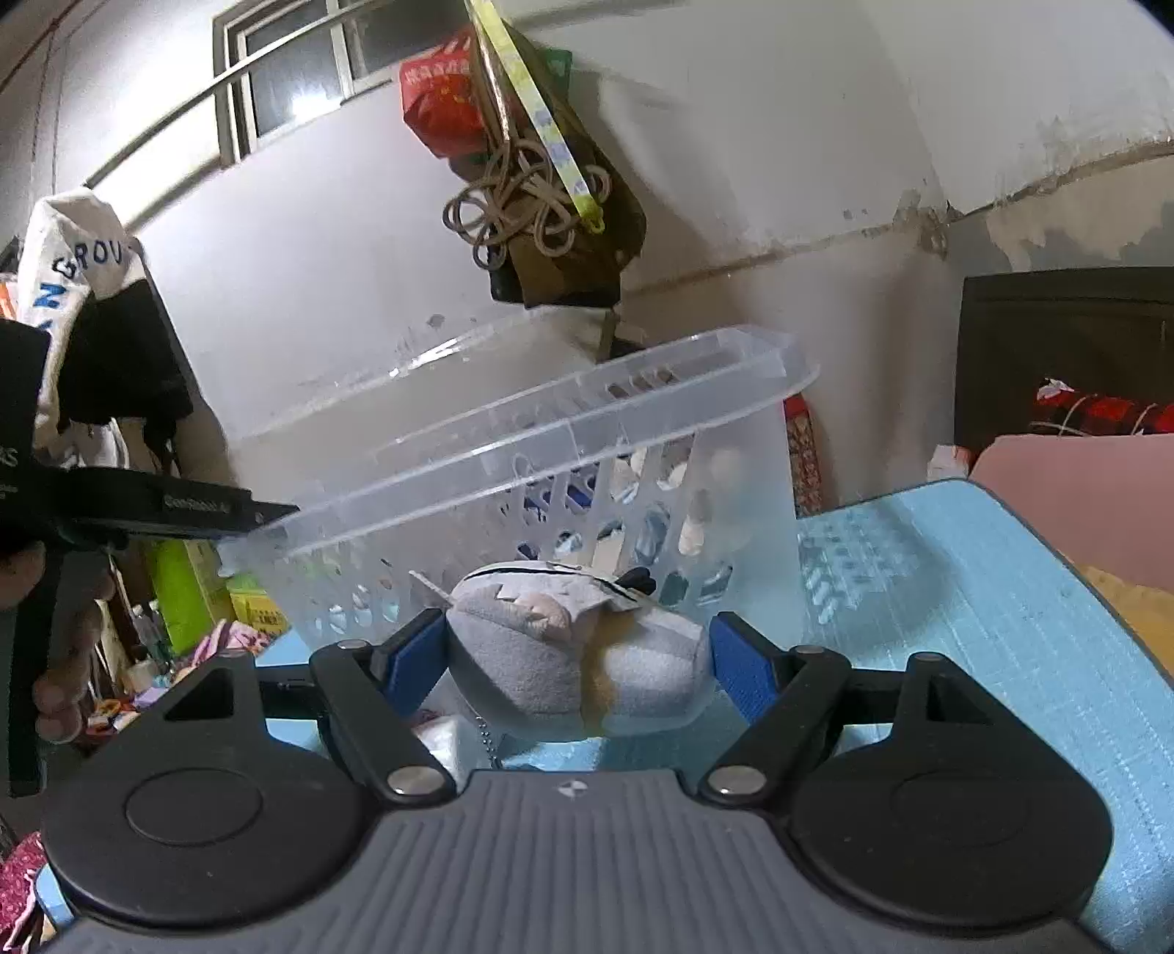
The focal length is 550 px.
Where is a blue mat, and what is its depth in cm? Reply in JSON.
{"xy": [954, 588], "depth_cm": 20.0}
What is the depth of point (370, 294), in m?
1.03
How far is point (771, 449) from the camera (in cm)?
18.2
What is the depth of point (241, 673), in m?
0.07
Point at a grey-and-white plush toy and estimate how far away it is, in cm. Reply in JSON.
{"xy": [580, 661], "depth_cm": 12.0}
